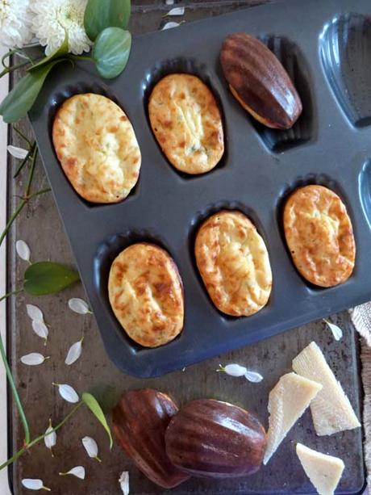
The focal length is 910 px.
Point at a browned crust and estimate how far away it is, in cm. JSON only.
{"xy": [96, 148], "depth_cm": 56.6}
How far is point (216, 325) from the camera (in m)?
0.566
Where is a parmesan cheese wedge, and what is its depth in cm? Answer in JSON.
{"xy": [329, 396], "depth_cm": 60.9}
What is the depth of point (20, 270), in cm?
61.5
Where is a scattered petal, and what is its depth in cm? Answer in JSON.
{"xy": [50, 437], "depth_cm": 60.7}
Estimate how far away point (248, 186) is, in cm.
57.0
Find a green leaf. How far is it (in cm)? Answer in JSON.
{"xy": [97, 413], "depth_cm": 57.0}
